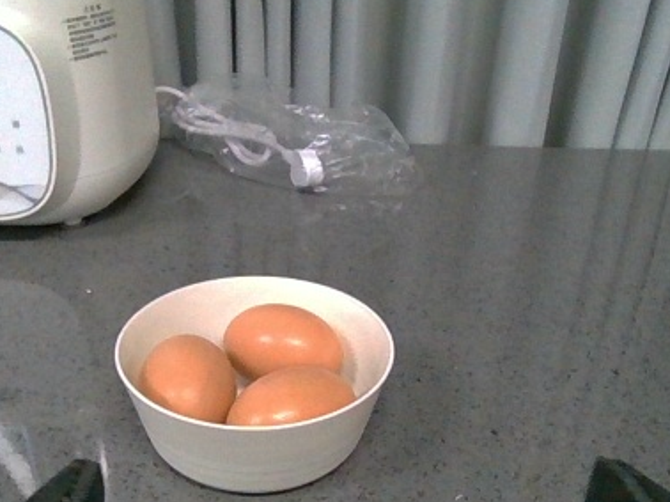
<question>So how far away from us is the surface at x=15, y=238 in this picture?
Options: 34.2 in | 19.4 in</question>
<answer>19.4 in</answer>
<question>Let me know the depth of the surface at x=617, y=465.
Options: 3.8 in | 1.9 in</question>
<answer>3.8 in</answer>
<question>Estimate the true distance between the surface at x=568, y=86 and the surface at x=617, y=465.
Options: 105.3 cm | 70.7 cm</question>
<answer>70.7 cm</answer>
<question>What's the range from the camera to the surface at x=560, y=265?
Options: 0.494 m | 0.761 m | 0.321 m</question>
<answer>0.494 m</answer>
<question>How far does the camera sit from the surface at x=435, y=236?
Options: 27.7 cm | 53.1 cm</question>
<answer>53.1 cm</answer>
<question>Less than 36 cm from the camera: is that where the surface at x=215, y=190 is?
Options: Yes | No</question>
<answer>No</answer>
